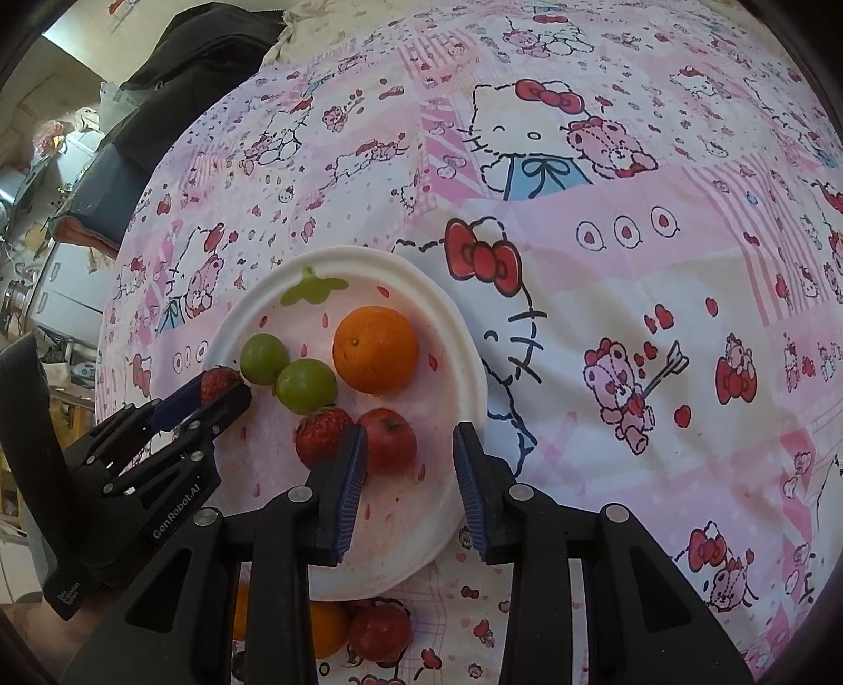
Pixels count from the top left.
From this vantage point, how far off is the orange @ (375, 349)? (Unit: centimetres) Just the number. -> 14.4
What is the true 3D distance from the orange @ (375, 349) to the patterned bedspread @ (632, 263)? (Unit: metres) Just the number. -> 0.126
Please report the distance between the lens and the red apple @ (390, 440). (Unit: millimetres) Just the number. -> 139
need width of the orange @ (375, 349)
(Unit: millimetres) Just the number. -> 42
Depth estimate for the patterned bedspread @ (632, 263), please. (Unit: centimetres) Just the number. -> 11.9
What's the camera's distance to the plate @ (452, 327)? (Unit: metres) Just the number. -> 0.142
